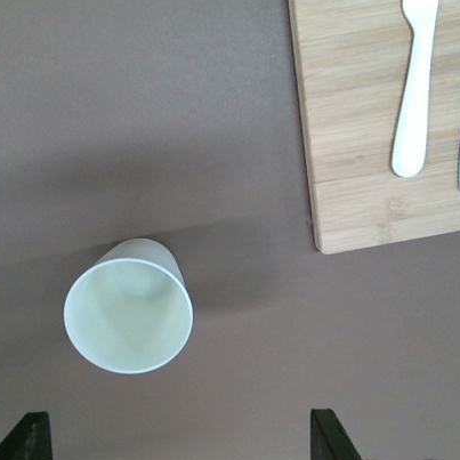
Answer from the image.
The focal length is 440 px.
### If this image is rotated 90 degrees clockwise, would the white cup end up below or above the gripper?
Options: above | below
above

### Suppose the white cup was the goal and the gripper had been traveling to the right as the camera sees it. Has it stopped short or overshot?
Options: overshot | stopped short
overshot

### If every pixel's y were replaced by height minus y, which side would the cutting board at pixel <352, 34> land on, right or left?
Options: right | left
right

### Poking the cutting board at pixel <352, 34> so it moves toward the image's vertical centre line: left or right side?
Options: right | left
right

